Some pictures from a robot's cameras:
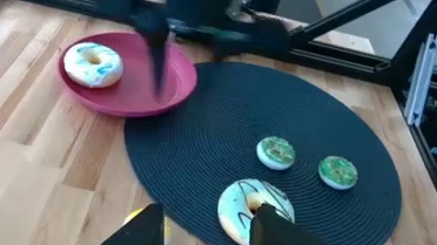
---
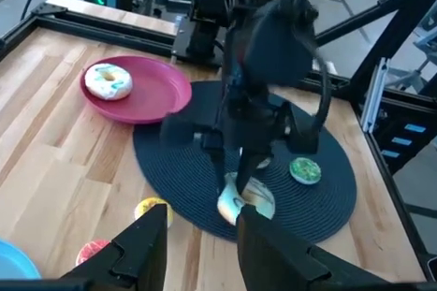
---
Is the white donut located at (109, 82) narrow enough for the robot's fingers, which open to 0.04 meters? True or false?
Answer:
false
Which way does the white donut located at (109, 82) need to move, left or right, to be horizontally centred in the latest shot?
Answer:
right
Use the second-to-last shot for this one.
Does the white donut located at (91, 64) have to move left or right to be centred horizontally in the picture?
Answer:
right
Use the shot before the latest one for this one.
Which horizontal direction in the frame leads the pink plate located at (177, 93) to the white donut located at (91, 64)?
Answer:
left
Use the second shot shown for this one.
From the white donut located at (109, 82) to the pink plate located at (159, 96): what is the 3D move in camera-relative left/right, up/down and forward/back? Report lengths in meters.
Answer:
0.083 to the right, 0.012 down, 0.051 forward
